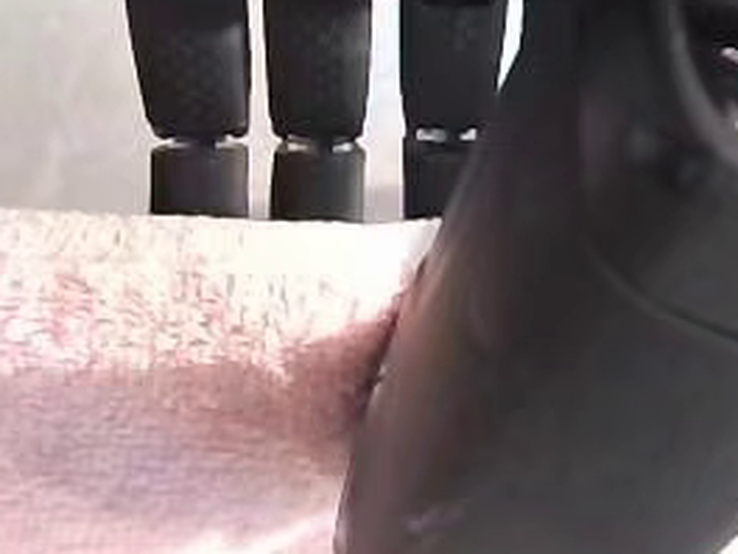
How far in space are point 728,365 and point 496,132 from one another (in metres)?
0.02

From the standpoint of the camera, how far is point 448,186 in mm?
131

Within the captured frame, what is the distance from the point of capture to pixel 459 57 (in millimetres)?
128

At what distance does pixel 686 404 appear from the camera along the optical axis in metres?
0.05

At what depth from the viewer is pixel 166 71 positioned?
125 millimetres

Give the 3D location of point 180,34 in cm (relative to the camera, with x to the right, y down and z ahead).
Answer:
(-2.8, -3.6, 12.2)

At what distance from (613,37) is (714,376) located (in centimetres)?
2.2

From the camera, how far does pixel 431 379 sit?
0.07 meters

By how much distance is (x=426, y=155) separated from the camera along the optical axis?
13.3cm

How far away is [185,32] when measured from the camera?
4.81 inches

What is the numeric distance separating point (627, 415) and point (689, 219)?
1.6 cm

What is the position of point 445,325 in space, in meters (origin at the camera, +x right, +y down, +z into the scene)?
(0.006, 0.004, 0.067)

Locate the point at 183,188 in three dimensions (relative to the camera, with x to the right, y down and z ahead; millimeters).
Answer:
(-28, -13, 126)

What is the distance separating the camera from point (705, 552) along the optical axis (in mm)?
65

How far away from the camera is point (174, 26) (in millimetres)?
122
